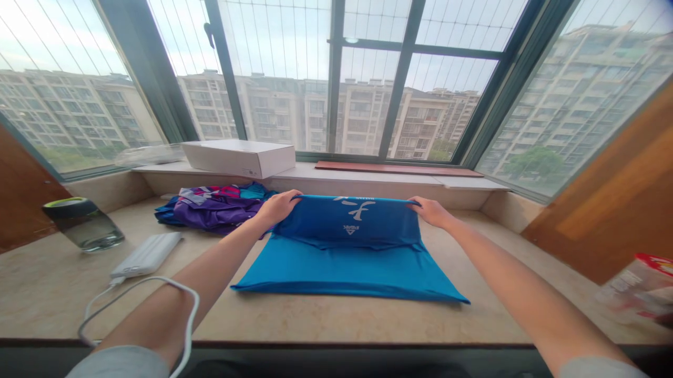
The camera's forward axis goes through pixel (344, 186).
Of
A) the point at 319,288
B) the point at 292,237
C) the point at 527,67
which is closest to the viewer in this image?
the point at 319,288

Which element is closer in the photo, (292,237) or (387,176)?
(292,237)

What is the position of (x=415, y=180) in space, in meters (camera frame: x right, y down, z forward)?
(0.298, -0.031, 0.703)

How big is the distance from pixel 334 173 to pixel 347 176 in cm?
6.5

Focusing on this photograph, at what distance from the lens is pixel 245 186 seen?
0.651 metres

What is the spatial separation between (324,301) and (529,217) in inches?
30.94

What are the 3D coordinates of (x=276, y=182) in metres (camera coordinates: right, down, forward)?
(-0.292, -0.022, 0.708)

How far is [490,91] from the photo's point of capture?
2.544 ft

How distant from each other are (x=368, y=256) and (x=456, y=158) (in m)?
0.913

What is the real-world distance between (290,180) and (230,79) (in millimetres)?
602

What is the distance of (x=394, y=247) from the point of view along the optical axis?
506mm

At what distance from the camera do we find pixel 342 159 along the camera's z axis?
0.915 meters

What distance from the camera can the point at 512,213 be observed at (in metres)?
0.672

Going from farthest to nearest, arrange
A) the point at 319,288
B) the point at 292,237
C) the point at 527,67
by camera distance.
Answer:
the point at 527,67 → the point at 292,237 → the point at 319,288

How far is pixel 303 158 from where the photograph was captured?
899 mm

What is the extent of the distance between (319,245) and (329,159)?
0.600m

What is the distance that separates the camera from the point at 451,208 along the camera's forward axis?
0.772 meters

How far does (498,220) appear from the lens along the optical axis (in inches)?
28.94

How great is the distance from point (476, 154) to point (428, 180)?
43.9 centimetres

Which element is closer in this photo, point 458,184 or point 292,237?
point 292,237

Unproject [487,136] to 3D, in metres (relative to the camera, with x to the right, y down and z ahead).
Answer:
(0.726, -0.336, 0.850)

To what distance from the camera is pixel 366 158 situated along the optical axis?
919 mm
